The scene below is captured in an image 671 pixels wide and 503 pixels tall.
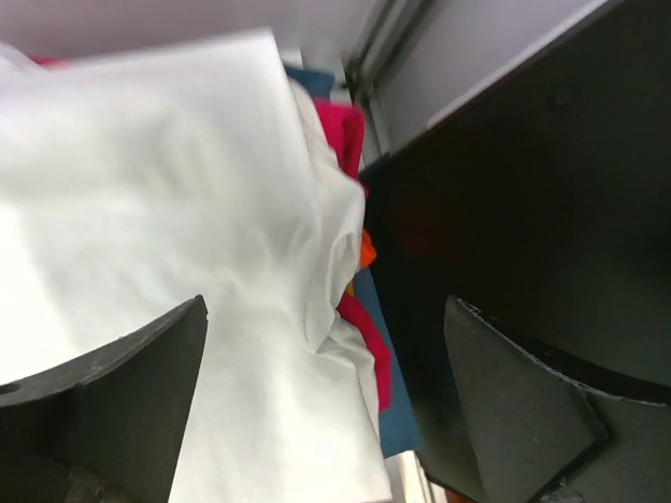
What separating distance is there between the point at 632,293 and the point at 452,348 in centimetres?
6.7

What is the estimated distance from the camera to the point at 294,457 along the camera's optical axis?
7.40 inches

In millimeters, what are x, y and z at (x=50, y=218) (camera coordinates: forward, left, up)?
(163, 113, 13)

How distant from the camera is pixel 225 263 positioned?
7.14 inches

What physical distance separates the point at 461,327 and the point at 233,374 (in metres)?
0.10

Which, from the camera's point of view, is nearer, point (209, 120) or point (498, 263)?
point (209, 120)

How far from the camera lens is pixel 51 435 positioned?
0.215ft

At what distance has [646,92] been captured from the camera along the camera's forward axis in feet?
0.43

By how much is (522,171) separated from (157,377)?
15.7 cm

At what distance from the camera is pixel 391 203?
0.27 meters

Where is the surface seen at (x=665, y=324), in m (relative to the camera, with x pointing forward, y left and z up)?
(0.139, -0.109, -0.024)

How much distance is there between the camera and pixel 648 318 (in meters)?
0.14

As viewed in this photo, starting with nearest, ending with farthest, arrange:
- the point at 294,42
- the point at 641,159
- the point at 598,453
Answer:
the point at 598,453, the point at 641,159, the point at 294,42

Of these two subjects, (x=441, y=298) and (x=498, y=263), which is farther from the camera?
(x=441, y=298)

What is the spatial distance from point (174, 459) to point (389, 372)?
135 mm

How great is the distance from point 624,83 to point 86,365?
0.17 m

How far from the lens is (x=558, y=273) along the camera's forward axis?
0.17m

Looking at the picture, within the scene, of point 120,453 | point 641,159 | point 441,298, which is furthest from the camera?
point 441,298

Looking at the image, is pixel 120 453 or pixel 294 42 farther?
pixel 294 42

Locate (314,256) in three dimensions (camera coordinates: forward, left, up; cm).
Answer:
(17.6, 0.9, -0.2)

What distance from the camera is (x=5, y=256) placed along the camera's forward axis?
0.16 meters

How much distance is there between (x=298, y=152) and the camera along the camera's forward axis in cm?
17.2

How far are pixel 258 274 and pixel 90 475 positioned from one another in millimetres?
114
